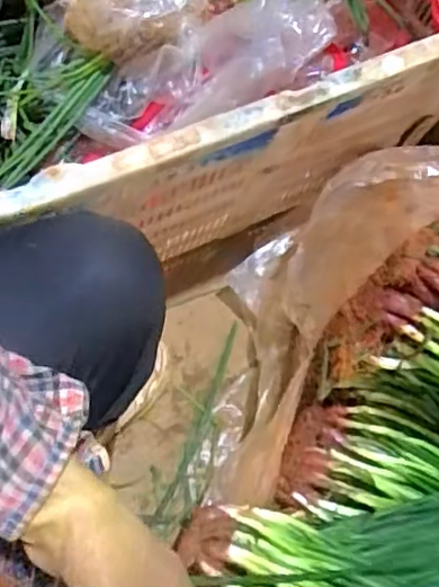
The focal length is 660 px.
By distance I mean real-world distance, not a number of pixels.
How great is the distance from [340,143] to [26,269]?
422mm

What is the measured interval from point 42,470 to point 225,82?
1.500ft

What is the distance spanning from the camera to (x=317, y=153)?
0.733 metres

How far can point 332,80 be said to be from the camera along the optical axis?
0.568 m

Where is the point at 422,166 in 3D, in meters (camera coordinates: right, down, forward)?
(0.196, -0.126, 0.659)

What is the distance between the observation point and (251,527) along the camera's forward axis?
700mm

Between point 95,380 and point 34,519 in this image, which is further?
point 95,380

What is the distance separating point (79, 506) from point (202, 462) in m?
0.442

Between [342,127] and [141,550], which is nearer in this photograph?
[141,550]

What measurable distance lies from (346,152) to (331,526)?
1.316ft

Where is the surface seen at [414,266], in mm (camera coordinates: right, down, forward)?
(177, -28, 632)

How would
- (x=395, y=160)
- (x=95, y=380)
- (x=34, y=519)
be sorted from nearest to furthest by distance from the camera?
(x=34, y=519), (x=95, y=380), (x=395, y=160)

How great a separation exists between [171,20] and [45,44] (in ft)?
0.497

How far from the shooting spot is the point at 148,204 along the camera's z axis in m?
0.646

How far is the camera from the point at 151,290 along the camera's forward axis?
452mm

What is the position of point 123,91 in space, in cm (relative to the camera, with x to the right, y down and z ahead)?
(-11.4, -24.0, 75.9)

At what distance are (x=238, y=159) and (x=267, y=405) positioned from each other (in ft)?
0.933

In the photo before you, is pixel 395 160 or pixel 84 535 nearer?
pixel 84 535

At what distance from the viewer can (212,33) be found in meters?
0.714

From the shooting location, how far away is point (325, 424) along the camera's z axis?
31.77 inches

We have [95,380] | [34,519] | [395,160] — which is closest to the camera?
[34,519]

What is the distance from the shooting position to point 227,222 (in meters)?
0.830

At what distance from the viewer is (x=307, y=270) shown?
2.386 feet
